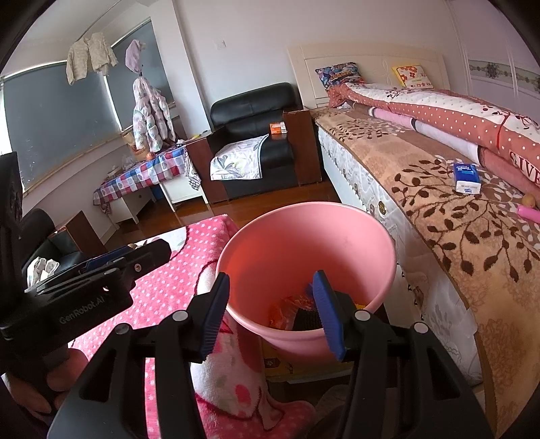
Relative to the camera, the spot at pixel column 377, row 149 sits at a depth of 0.54 metres.
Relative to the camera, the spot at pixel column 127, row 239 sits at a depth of 1.73 metres.
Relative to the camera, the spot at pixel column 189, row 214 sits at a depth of 1.71 metres.
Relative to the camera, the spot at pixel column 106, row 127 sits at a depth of 1.78 metres.
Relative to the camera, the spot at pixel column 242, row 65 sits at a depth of 1.63 metres.
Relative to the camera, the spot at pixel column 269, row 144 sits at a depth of 1.44 metres.
